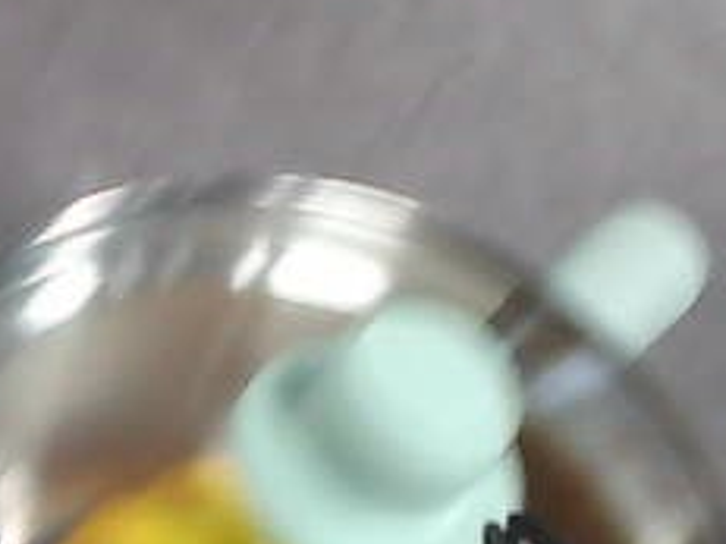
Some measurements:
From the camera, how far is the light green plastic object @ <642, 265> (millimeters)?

Around 344 mm.

